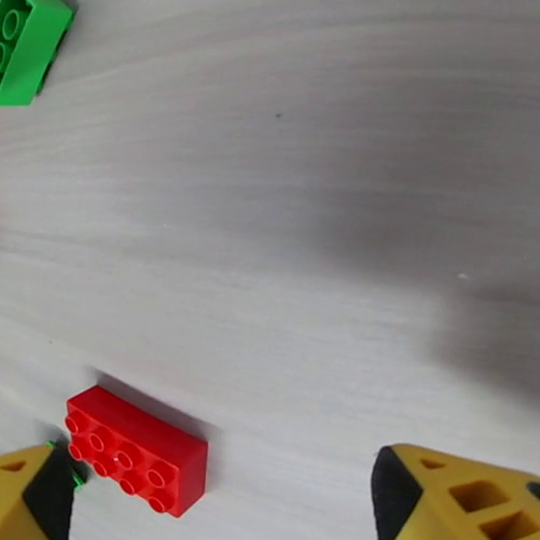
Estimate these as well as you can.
Is the red brick positioned to the left or right of the gripper in this frame? Left.
distance camera the red brick 16.0 centimetres.
